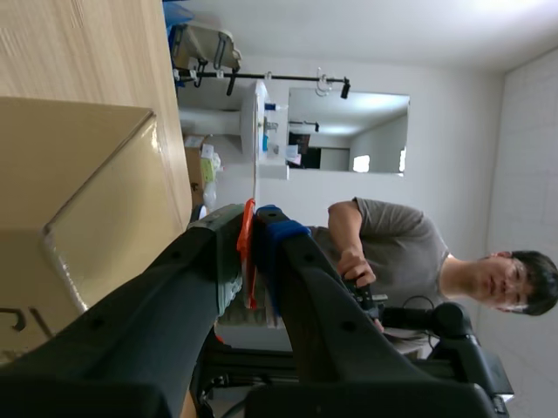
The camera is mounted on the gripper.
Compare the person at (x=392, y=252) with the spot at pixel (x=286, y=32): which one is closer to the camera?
The person at (x=392, y=252).
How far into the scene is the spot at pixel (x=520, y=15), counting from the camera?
161 centimetres.
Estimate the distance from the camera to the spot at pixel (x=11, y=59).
21 centimetres.
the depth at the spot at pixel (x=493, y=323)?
233 centimetres.
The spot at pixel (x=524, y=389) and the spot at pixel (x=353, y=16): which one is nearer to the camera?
The spot at pixel (x=353, y=16).
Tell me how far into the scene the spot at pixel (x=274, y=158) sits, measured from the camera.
241 centimetres.
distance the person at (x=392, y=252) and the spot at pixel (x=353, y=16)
132 centimetres.
